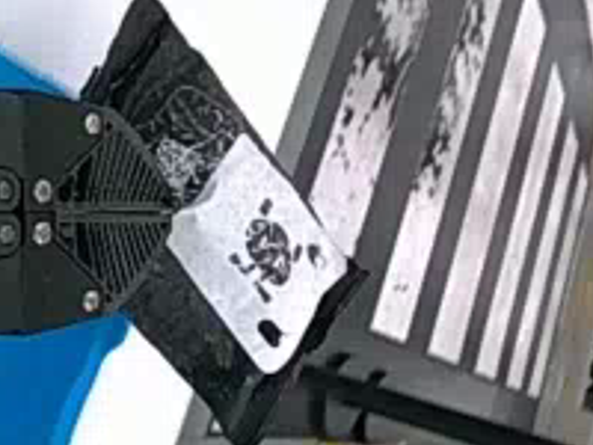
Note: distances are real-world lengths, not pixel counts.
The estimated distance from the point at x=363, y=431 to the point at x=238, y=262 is 2.57 m.
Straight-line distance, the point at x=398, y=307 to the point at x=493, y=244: 1.28 m.
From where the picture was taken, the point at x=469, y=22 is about 2.89 m away.
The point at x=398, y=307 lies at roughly 2.81 m from the camera.
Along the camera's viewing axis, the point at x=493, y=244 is 3.82 m out.
